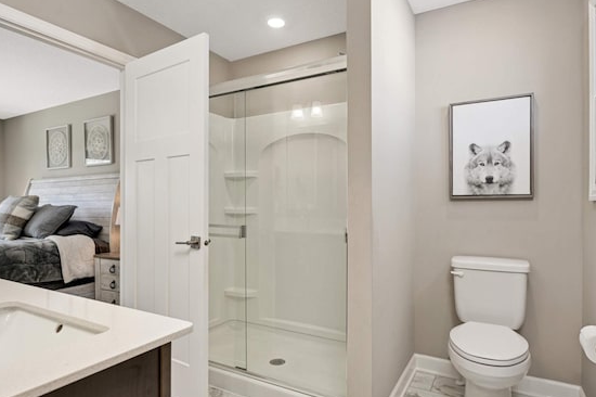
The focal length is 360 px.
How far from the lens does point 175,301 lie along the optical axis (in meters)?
2.06

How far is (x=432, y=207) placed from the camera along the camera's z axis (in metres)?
2.40

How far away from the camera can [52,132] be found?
4.79 m

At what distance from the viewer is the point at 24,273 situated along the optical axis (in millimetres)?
3114

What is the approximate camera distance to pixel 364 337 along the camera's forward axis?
5.43ft

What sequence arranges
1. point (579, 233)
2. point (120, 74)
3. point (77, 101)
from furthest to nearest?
point (77, 101) > point (120, 74) > point (579, 233)

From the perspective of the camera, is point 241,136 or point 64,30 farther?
point 241,136

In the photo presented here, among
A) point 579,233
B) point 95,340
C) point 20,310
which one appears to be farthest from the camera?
point 579,233

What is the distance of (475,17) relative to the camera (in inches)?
89.1

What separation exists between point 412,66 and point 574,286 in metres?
1.61

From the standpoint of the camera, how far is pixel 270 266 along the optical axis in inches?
109

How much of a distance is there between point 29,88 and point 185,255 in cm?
359

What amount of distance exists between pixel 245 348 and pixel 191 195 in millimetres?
1170

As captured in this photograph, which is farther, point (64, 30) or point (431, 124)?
point (431, 124)

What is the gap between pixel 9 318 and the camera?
1.05m

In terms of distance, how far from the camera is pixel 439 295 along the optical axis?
7.79ft

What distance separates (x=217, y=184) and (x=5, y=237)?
2.67 metres

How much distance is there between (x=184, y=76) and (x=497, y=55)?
6.08ft

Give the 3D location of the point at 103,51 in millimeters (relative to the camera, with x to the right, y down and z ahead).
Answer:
(-1173, -885, 2221)

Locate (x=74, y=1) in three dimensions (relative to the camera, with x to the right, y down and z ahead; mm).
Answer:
(-1273, -1119, 2099)

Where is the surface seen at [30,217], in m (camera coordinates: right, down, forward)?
(-2.88, 0.21, 3.98)

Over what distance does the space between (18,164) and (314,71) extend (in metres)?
5.16

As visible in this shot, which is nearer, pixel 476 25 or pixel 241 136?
pixel 476 25
